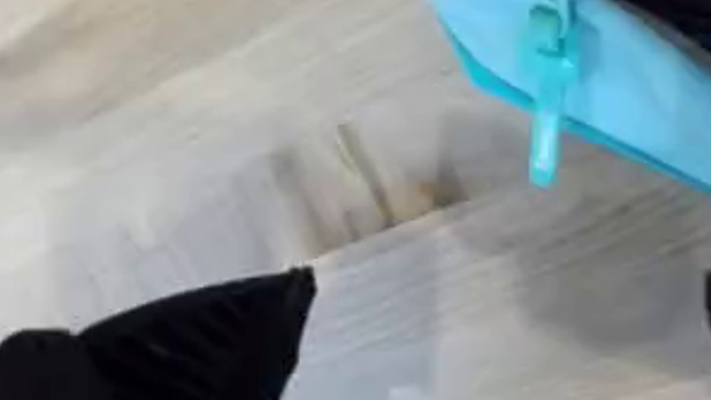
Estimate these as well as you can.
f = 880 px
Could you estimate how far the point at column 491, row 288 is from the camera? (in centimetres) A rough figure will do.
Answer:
roughly 34 cm
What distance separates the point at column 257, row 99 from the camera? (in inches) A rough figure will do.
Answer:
roughly 14 in
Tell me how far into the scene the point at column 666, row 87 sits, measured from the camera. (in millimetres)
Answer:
roughly 214 mm
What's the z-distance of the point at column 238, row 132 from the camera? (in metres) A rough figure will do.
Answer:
roughly 0.37 m
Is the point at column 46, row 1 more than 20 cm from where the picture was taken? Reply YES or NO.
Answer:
YES
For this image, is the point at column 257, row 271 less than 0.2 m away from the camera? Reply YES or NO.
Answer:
NO
